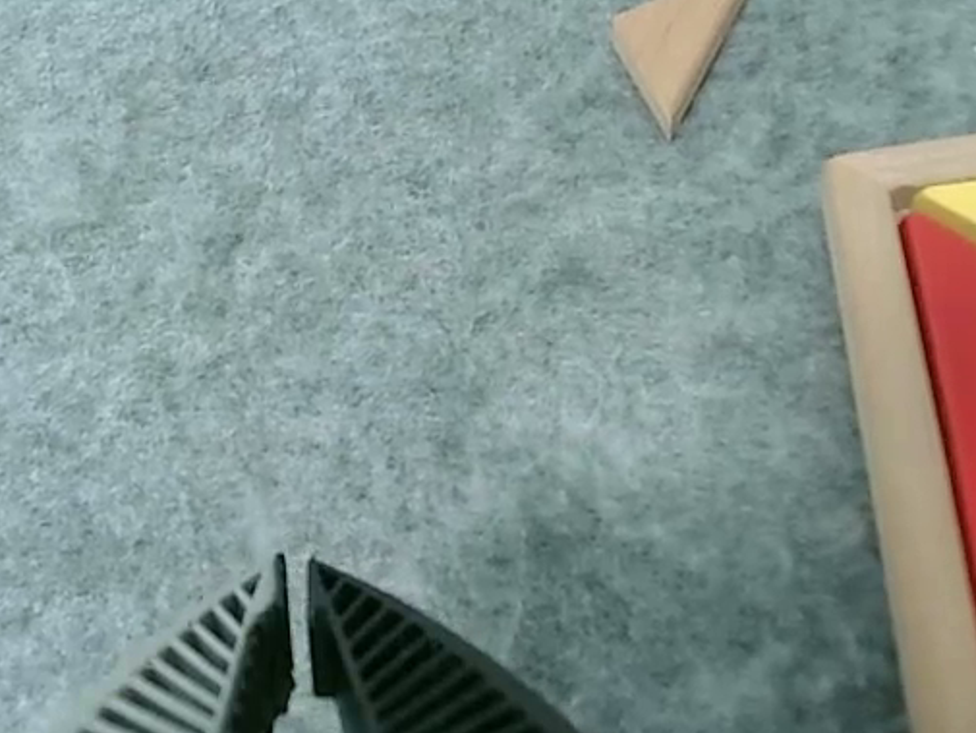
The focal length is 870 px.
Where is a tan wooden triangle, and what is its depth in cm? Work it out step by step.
Position in the image: (685, 35)
Edge pixels: (624, 11), (714, 60)
Apparent size = √((714 - 624)² + (60 - 11)²) = 102 px
True size ≈ 2.5 cm
Distance from the camera = focal length · true size / apparent size = 870 · 2.5 / 102 = 21.3 cm
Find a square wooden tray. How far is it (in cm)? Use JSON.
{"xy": [882, 459], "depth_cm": 16.0}
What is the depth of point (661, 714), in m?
0.161
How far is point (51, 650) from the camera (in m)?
0.207
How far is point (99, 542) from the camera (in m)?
0.213
